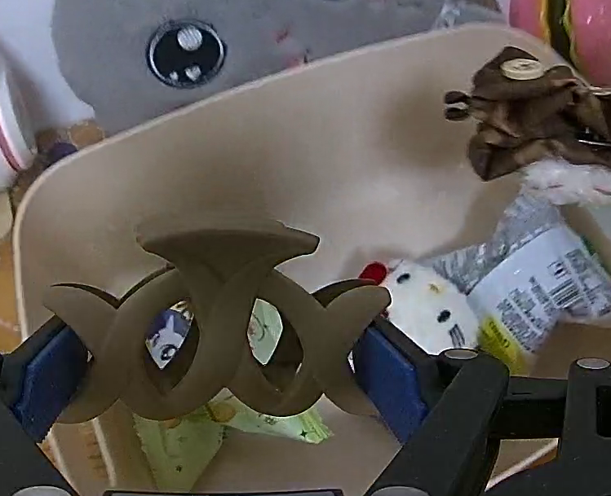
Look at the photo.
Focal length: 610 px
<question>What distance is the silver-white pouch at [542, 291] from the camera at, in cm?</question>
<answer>About 29.2 cm.</answer>
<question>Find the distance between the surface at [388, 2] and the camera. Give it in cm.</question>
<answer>About 31.4 cm.</answer>
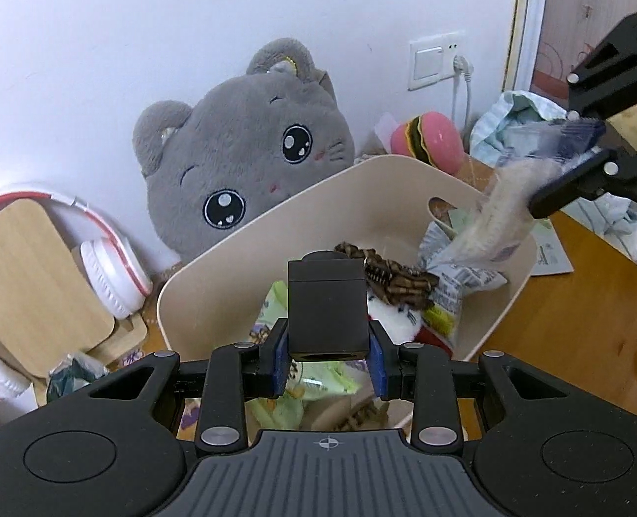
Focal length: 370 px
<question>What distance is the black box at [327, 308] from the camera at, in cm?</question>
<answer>About 12.8 cm.</answer>
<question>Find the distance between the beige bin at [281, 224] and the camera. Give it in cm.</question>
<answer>About 35.2 cm.</answer>
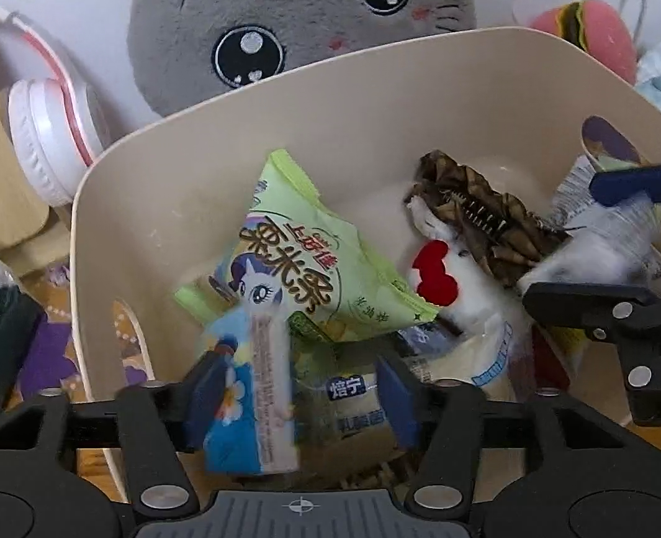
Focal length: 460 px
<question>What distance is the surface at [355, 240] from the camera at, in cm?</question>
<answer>About 23.1 cm.</answer>
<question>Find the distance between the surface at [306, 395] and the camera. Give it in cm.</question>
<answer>About 20.1 cm.</answer>
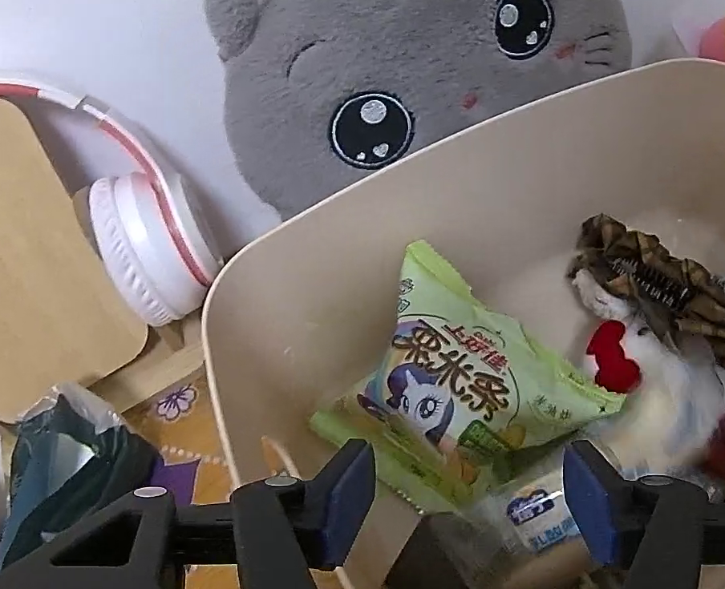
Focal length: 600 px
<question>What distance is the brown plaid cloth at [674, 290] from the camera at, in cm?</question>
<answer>About 24.5 cm.</answer>
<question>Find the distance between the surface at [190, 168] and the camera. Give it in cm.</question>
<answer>About 33.5 cm.</answer>
